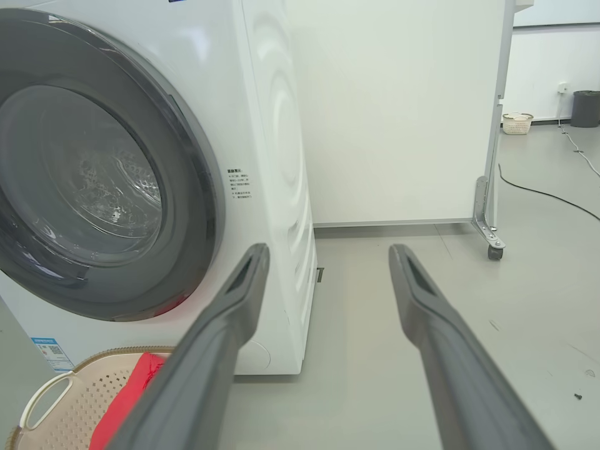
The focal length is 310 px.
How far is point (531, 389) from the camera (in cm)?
58.1
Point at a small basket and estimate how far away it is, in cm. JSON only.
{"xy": [515, 122], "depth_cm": 248.5}
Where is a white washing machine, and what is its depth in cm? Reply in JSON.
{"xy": [109, 119], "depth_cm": 42.2}
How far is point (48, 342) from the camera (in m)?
0.678
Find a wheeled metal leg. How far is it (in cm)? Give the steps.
Position in the image: (482, 185)
Edge pixels: (476, 184), (495, 259)
Apparent span = √((495 − 476)² + (259 − 184)²) = 77 px
Physical span ≈ 27.0 cm
Distance from the camera = focal length × physical span / apparent span = 310 × 27.0 / 77 = 108.7 cm
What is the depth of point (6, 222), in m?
0.505
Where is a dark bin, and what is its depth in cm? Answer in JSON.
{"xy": [587, 99], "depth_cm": 245.8}
